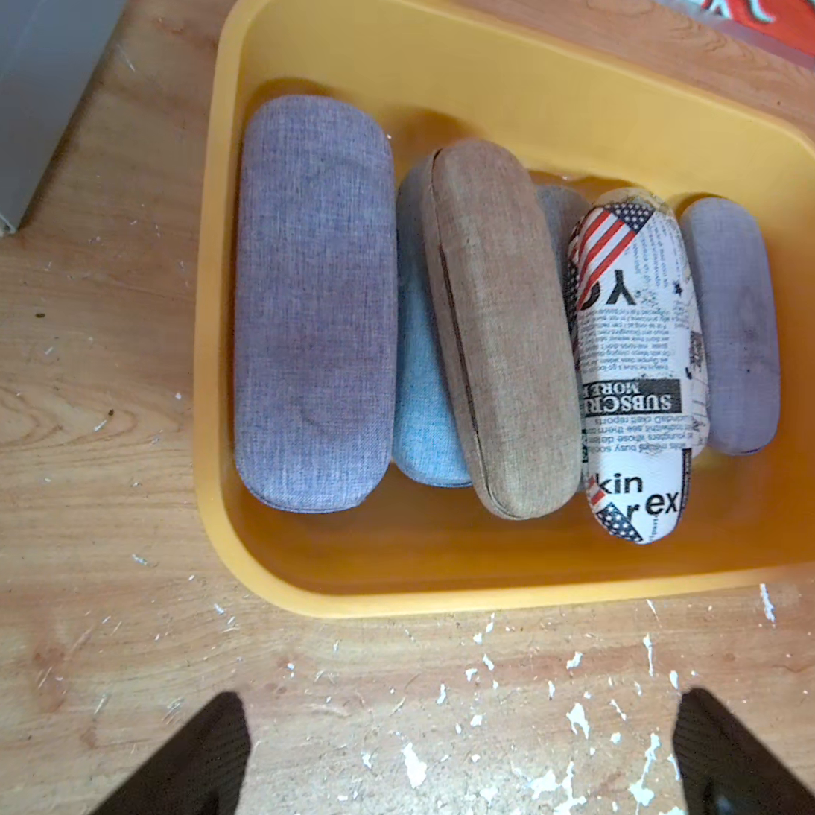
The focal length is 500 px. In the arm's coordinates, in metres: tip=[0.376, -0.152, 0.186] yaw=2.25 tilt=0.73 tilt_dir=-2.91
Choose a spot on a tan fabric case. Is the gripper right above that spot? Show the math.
Tan fabric case: pixel (507, 332)
Going straight down, the gripper lands at: (334, 602)
Error right in the picture ≈ 0.057 m
Error up in the picture ≈ 0.109 m
Picture right, in the arm's axes = (cos(yaw), sin(yaw)) = (cos(2.25), sin(2.25)) = (-0.628, 0.778)
Picture up, in the arm's axes = (-sin(yaw), cos(yaw)) = (-0.778, -0.628)
Move = error right * picture right + error up * picture up = 0.057 * (-0.628, 0.778) + 0.109 * (-0.778, -0.628) = (-0.121, -0.024) m
New position = tip + move = (0.376, -0.152) + (-0.121, -0.024) = (0.255, -0.176) m
Length of the move = sqrt((-0.121)^2 + (-0.024)^2) = 0.123 m
Lined up (within 0.02 m)? 0.123 >= 0.02, so no
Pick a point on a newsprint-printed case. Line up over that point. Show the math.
Newsprint-printed case: pixel (636, 363)
Going straight down, the gripper lands at: (334, 602)
Error right in the picture ≈ 0.129 m
Error up in the picture ≈ 0.105 m
Picture right, in the arm's axes = (cos(yaw), sin(yaw)) = (cos(2.25), sin(2.25)) = (-0.628, 0.778)
Picture up, in the arm's axes = (-sin(yaw), cos(yaw)) = (-0.778, -0.628)
Move = error right * picture right + error up * picture up = 0.129 * (-0.628, 0.778) + 0.105 * (-0.778, -0.628) = (-0.163, 0.034) m
New position = tip + move = (0.376, -0.152) + (-0.163, 0.034) = (0.213, -0.118) m
Length of the move = sqrt((-0.163)^2 + 0.034^2) = 0.167 m
Lined up already (within 0.02 m)? 0.167 >= 0.02, so no
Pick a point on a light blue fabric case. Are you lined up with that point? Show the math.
Light blue fabric case: pixel (420, 410)
Going straight down, the gripper lands at: (334, 602)
Error right in the picture ≈ 0.030 m
Error up in the picture ≈ 0.084 m
Picture right, in the arm's axes = (cos(yaw), sin(yaw)) = (cos(2.25), sin(2.25)) = (-0.628, 0.778)
Picture up, in the arm's axes = (-sin(yaw), cos(yaw)) = (-0.778, -0.628)
Move = error right * picture right + error up * picture up = 0.030 * (-0.628, 0.778) + 0.084 * (-0.778, -0.628) = (-0.084, -0.029) m
New position = tip + move = (0.376, -0.152) + (-0.084, -0.029) = (0.292, -0.181) m
Length of the move = sqrt((-0.084)^2 + (-0.029)^2) = 0.089 m
Lined up (within 0.02 m)? 0.089 >= 0.02, so no
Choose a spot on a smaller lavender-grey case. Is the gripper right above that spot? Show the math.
Smaller lavender-grey case: pixel (733, 325)
Going straight down, the gripper lands at: (334, 602)
Error right in the picture ≈ 0.230 m
Error up in the picture ≈ 0.147 m
Picture right, in the arm's axes = (cos(yaw), sin(yaw)) = (cos(2.25), sin(2.25)) = (-0.628, 0.778)
Picture up, in the arm's axes = (-sin(yaw), cos(yaw)) = (-0.778, -0.628)
Move = error right * picture right + error up * picture up = 0.230 * (-0.628, 0.778) + 0.147 * (-0.778, -0.628) = (-0.259, 0.087) m
New position = tip + move = (0.376, -0.152) + (-0.259, 0.087) = (0.117, -0.065) m
Length of the move = sqrt((-0.259)^2 + 0.087^2) = 0.273 m
Lined up (within 0.02 m)? 0.273 >= 0.02, so no
